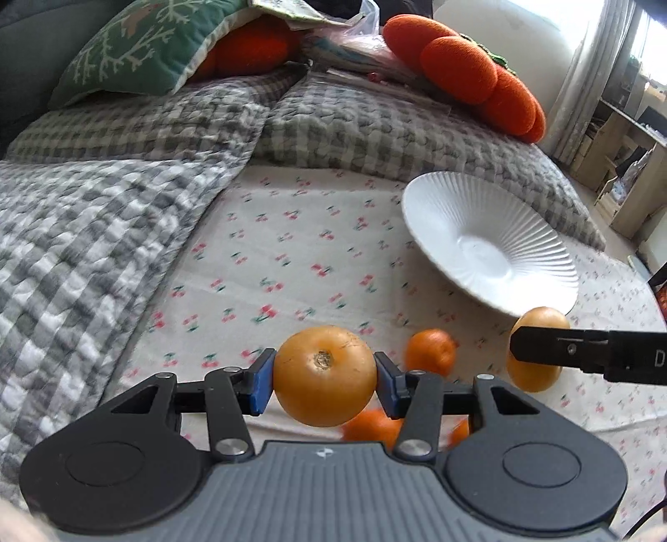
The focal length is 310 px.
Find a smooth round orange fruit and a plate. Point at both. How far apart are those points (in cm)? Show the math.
Smooth round orange fruit: at (324, 376), depth ≈ 12.3 cm
Plate: at (521, 234), depth ≈ 31.5 cm
Gap across the image ≈ 25.7 cm
Depth gap = 31.5 - 12.3 = 19.2 cm
Straight-line distance = sqrt(gap across the image^2 + depth gap^2) = sqrt(25.7^2 + 19.2^2) = 32.1 cm
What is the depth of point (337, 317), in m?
0.241
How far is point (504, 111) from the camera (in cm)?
38.4
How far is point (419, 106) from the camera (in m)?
0.425
